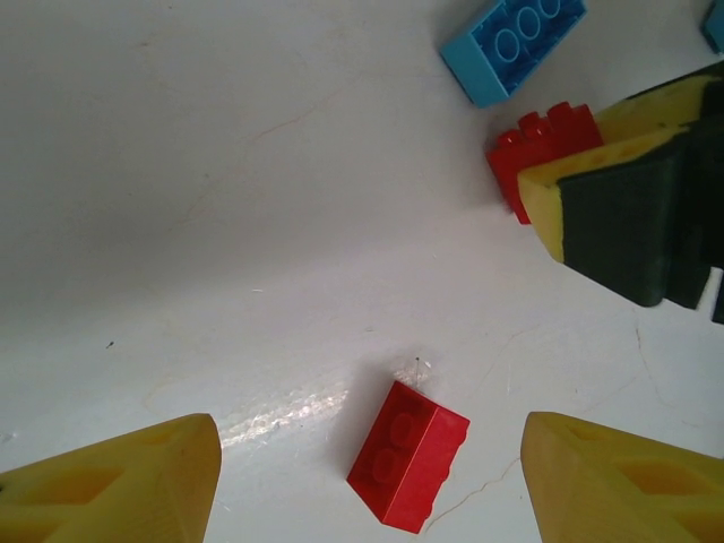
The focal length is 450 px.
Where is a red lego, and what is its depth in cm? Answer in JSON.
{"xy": [401, 468], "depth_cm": 16.8}
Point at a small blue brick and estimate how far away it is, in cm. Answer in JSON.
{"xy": [503, 44], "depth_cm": 18.4}
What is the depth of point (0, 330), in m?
0.132
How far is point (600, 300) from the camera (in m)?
0.253
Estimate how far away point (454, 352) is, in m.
0.209
